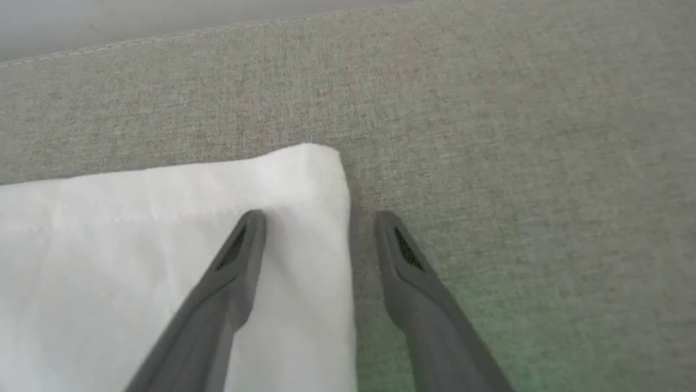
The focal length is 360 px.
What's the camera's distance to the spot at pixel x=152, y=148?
5.2 in
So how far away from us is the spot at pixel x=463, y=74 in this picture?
5.1 in
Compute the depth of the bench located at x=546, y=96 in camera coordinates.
5.2 in
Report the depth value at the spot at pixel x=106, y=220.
4.9 in
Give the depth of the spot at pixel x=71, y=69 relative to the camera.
6.2 in
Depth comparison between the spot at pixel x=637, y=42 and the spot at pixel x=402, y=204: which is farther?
The spot at pixel x=637, y=42
